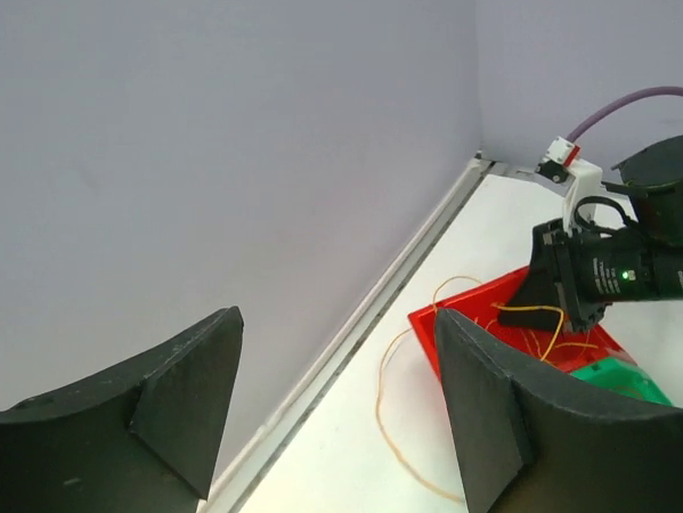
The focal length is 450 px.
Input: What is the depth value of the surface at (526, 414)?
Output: It's roughly 7.0cm from the lens.
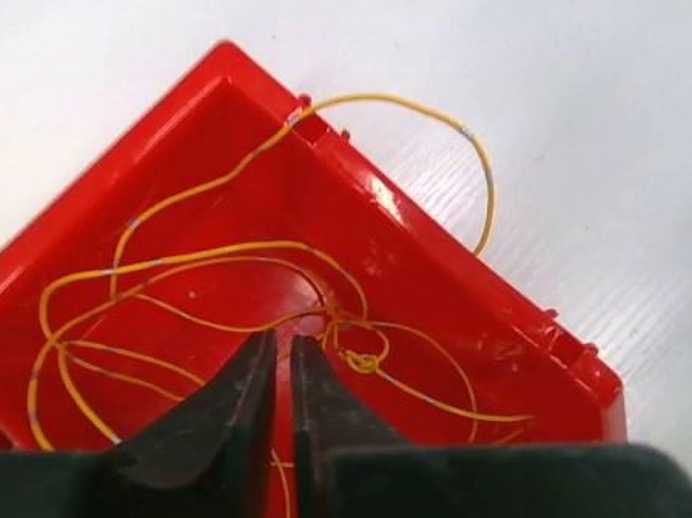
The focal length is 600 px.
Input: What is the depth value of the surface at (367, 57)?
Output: It's roughly 25.1cm from the lens.
